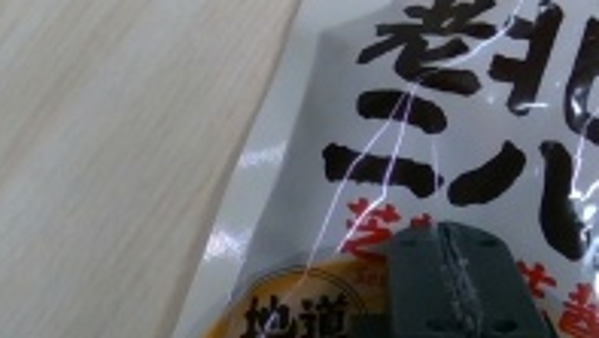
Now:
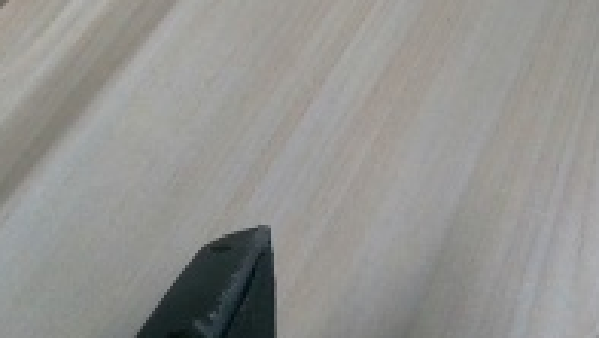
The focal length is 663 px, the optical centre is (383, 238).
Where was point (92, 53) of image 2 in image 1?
out of view
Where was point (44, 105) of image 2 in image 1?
out of view
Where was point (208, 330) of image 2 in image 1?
on the gripper
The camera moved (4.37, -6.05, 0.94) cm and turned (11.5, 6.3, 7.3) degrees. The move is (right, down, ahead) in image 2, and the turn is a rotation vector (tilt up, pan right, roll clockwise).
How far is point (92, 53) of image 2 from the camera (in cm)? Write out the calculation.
Match in image 1: out of view, so can't triangulate
Depth ≈ 14.9 cm
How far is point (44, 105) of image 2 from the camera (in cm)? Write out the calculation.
Match in image 1: out of view, so can't triangulate
Depth ≈ 14.2 cm
